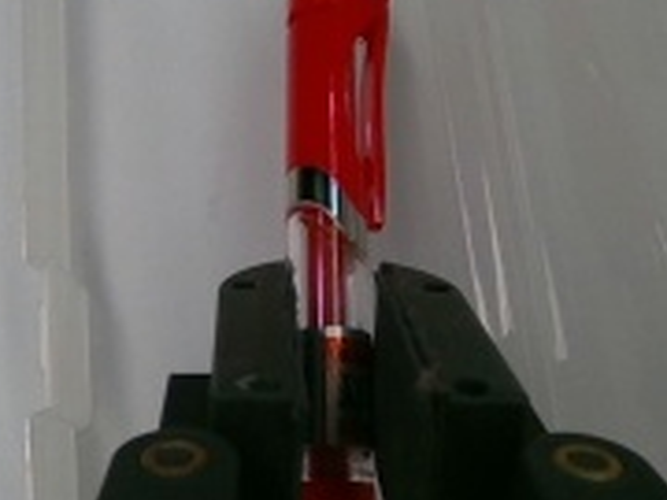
Prompt: what is distance of the surface at (409, 120) to the camera
(A) 7 centimeters
(B) 14 centimeters
Response: B

Prompt: The surface at (502, 264) and the surface at (357, 464): which one is nearer to the camera?
(A) the surface at (502, 264)
(B) the surface at (357, 464)
Response: B

Prompt: The surface at (98, 364) or the surface at (324, 387): which one is nearer the camera?
(A) the surface at (98, 364)
(B) the surface at (324, 387)
Response: B

